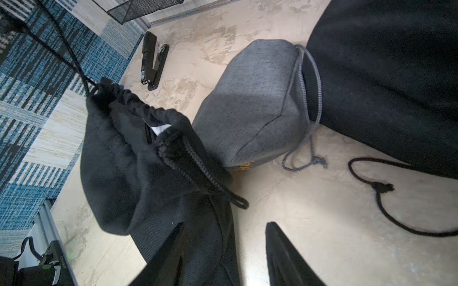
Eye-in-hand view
What would you say the width of the black stapler is? Use a full sentence.
Answer:
The black stapler has a width of 62 millimeters.
Could you work out the distance between the filled grey pouch located at [255, 99] and the black stapler located at [151, 62]? Use a full sentence.
Answer:
The distance from the filled grey pouch to the black stapler is 388 millimeters.
Between the black stapler and the filled grey pouch, which is further from where the shot was taken? Use a full sentence.
Answer:
Seen from the camera, of the filled grey pouch and the black stapler the further one is the black stapler.
Can you estimate how long the black stapler is? Use a full sentence.
Answer:
The physical length of the black stapler comes to roughly 156 millimeters.
